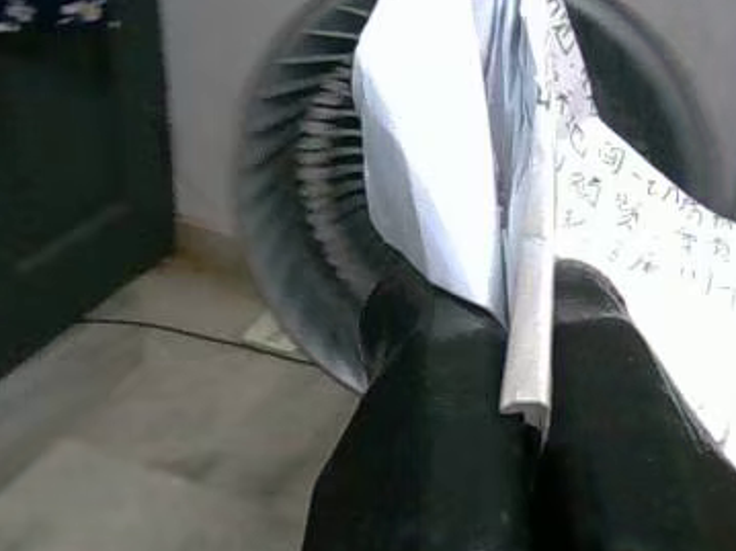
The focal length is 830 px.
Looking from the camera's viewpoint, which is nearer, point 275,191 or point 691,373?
point 691,373

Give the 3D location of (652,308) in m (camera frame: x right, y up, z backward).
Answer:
(0.040, -0.005, -0.115)

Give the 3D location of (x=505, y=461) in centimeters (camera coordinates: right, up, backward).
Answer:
(1.0, -1.3, -5.9)

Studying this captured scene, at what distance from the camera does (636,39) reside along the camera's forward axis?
15.46 inches

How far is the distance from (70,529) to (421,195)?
1090 millimetres

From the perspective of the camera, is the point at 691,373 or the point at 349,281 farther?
the point at 349,281

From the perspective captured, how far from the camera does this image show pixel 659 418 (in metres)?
0.061

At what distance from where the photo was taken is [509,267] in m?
0.078

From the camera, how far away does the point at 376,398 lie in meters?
0.067

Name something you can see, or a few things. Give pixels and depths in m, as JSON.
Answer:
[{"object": "folded white paper", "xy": [652, 236], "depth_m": 0.118}]

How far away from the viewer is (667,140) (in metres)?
0.401

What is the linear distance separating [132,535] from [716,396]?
3.413 ft

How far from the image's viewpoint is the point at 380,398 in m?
0.067

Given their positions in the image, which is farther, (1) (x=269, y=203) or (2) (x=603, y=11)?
(1) (x=269, y=203)

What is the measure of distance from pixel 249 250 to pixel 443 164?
16.25 inches

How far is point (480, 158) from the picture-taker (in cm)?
8.4

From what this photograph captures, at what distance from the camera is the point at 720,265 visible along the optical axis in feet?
0.384

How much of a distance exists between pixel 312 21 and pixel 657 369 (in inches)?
15.29
